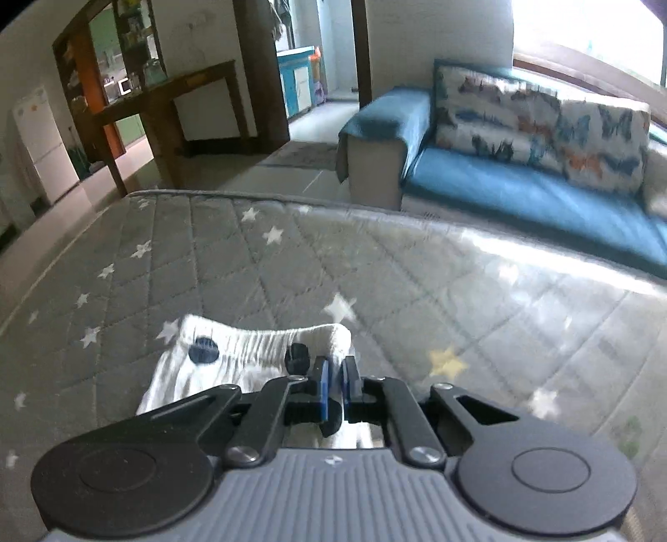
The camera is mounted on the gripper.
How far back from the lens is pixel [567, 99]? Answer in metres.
0.91 metres.
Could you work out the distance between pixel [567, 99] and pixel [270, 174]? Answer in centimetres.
180 centimetres
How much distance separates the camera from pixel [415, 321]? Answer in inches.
It's 8 inches away.
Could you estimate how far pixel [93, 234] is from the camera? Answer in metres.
Pixel [93, 234] sits about 0.35 metres away.
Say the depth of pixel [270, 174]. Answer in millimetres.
Estimated at 1911 millimetres.
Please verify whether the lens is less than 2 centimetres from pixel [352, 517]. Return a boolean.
false
